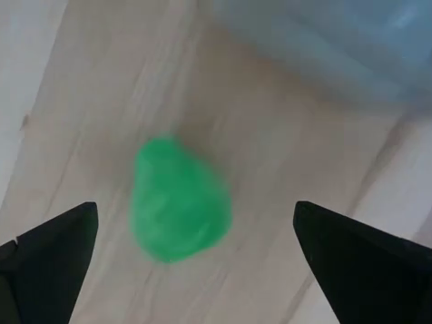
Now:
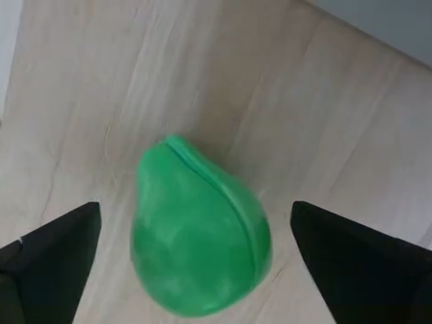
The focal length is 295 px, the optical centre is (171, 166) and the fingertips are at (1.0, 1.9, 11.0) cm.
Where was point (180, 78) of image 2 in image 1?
[168, 97]
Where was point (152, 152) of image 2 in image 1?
[144, 150]
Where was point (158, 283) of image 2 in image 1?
[150, 233]
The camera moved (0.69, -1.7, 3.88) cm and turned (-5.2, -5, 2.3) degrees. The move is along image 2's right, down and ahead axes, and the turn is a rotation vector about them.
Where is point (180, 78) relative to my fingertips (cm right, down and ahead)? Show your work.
Match in image 1: (168, 97)
Lens distortion: small, but the point shifts too little to triangulate reliably
Depth by eye ≈ 11.4 cm
Right of the camera = (x − centre x) × depth ÷ focal length = (180 − 171) × 11.4 ÷ 295 = 0.3 cm
Down from the camera = (y − centre y) × depth ÷ focal length = (78 − 166) × 11.4 ÷ 295 = -3.4 cm
From the fingertips = (right, down, depth) − fingertips = (0.3, -3.4, 11.4) − (1.0, 1.9, 11.0) = (-0.7, -5.3, 0.4) cm
Would the fingertips close on that exact spot? no
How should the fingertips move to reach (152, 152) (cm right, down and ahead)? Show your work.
Match in image 1: (144, 150)
Lens distortion: small
Corrected for the turn = (144, 150) rotated by (5.2, 5, -2.3) degrees = (169, 124)
Shift in y = 124 − 152 = -28 px
Pixels from centre = 124 − 166 = -42 px
Depth = (focal length × move down − pixels from centre × move ahead) ÷ shift = (295 × (-1.7) − (-42) × 3.88) ÷ (-28) = (-501.5 − (-162.96)) ÷ (-28) = -338.54 ÷ (-28) = 12.1 cm
Right of the camera = (x − centre x) × depth ÷ focal length = (152 − 171) × 12.1 ÷ 295 = -0.8 cm
Down from the camera = (y − centre y) × depth ÷ focal length = (152 − 166) × 12.1 ÷ 295 = -0.6 cm
From the fingertips = (right, down, depth) − fingertips = (-0.8, -0.6, 12.1) − (1.0, 1.9, 11.0) = (-1.8, -2.5, 1.1) cm
Would the fingertips close on that exact spot? no
